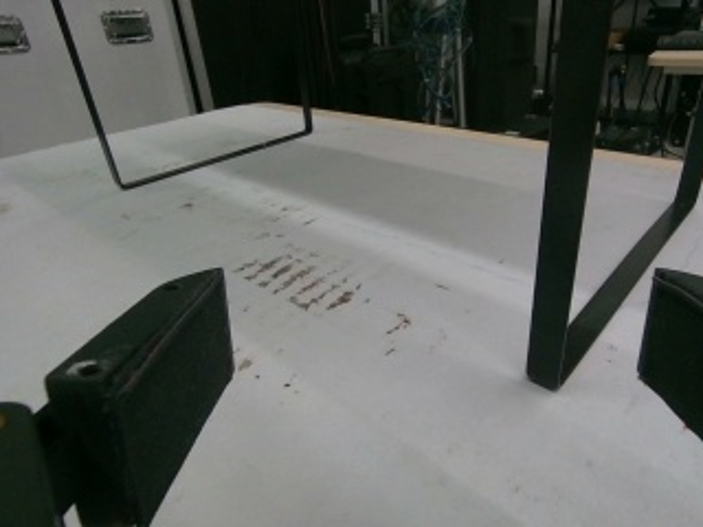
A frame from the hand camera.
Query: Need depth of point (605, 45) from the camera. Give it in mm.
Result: about 107 mm
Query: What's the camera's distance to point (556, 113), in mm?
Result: about 119 mm
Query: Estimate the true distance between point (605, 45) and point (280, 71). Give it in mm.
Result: about 2133 mm
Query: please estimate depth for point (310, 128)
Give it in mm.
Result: about 507 mm
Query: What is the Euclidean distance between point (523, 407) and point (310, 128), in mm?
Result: about 412 mm
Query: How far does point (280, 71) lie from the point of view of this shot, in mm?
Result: about 2064 mm
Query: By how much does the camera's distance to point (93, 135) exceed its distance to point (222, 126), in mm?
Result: about 1222 mm
